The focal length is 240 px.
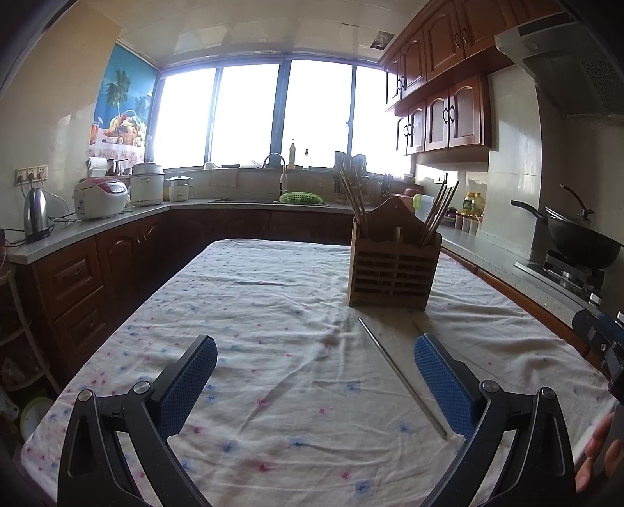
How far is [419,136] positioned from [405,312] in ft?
5.216

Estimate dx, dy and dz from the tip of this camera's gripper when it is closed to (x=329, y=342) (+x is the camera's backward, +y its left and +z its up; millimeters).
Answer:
(-166, -18, -62)

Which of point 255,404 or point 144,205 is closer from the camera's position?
point 255,404

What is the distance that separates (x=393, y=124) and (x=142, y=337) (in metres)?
2.315

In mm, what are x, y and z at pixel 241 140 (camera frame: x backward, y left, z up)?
(-1906, 676, 1149)

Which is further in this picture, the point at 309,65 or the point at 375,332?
the point at 309,65

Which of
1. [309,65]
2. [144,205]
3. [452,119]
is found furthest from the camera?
[309,65]

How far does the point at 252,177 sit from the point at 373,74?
5.168 feet

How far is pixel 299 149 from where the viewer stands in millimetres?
1869

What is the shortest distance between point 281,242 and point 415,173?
6.289ft

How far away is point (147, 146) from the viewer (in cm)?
171.9

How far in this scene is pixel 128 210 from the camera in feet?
3.588

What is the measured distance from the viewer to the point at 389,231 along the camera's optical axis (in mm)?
411

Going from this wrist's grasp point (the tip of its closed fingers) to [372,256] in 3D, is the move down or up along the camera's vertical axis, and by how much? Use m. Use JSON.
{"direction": "up", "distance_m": 0.051}

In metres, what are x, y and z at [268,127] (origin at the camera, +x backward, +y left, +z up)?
(-1.886, 0.431, 1.255)

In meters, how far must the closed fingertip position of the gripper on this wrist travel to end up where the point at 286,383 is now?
0.130

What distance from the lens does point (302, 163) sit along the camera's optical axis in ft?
6.261

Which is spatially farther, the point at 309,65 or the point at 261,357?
the point at 309,65

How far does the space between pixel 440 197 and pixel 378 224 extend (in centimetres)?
13.1

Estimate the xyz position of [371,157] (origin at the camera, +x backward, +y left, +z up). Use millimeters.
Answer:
(-2035, -517, 1011)

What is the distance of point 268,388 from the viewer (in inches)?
8.44

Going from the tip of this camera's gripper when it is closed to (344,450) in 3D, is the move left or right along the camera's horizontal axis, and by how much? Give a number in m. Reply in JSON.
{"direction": "right", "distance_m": 0.023}

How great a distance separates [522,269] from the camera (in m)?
0.503

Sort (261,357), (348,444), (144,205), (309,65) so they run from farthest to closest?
(309,65)
(144,205)
(261,357)
(348,444)

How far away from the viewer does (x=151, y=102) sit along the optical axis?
1541mm

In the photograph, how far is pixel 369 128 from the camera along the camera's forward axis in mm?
1949

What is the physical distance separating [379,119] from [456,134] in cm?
113.3
